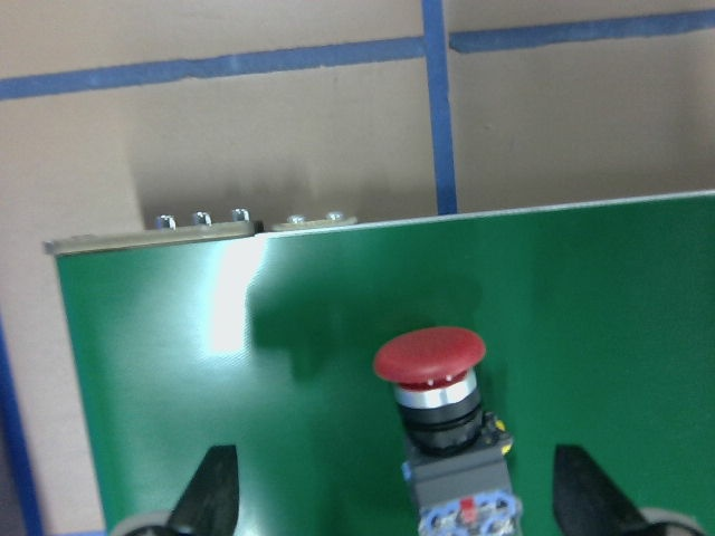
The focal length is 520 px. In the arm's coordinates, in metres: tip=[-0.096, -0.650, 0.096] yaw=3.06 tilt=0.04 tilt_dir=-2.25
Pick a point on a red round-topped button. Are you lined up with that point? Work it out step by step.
Red round-topped button: at (445, 412)
Spot straight below the gripper: (391, 409)
Error right in the picture ≈ 0.019 m
Error up in the picture ≈ 0.003 m
Picture right, in the arm's axes = (cos(yaw), sin(yaw)) = (cos(3.06), sin(3.06)) = (-0.997, 0.082)
Picture up, in the arm's axes = (-sin(yaw), cos(yaw)) = (-0.082, -0.997)
Move = error right * picture right + error up * picture up = 0.019 * (-0.997, 0.082) + 0.003 * (-0.082, -0.997) = (-0.019, -0.001) m
Goal = tip + move = (-0.096, -0.650) + (-0.019, -0.001) = (-0.115, -0.651) m
Length of the move = sqrt((-0.019)^2 + (-0.001)^2) = 0.019 m
Lined up (within 0.02 m)? 0.019 < 0.02, so yes
